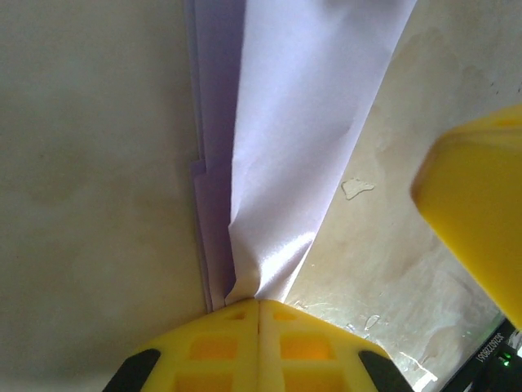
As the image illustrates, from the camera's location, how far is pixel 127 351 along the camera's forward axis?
0.073m

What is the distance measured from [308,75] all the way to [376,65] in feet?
0.087

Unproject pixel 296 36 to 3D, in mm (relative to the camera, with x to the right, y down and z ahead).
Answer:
(9, -36, 71)

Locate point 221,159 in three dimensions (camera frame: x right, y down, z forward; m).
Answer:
(-0.008, -0.009, 0.071)

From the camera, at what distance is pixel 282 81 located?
2.88 inches

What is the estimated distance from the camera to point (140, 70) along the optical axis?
0.184ft

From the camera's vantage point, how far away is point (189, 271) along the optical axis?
0.251 feet

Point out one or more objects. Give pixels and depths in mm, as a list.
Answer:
- folded purple paper (302,122): 81 mm

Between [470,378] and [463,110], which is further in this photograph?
[470,378]

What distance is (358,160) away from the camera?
0.326 ft

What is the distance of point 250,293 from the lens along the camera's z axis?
89 millimetres

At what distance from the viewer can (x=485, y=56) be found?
124mm

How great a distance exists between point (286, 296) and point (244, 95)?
0.063 metres

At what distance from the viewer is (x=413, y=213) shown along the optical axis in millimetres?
131

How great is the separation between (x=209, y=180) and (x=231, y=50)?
2.7cm

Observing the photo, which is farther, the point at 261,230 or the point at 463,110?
the point at 463,110

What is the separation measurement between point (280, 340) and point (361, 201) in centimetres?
5.6

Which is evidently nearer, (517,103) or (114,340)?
(114,340)
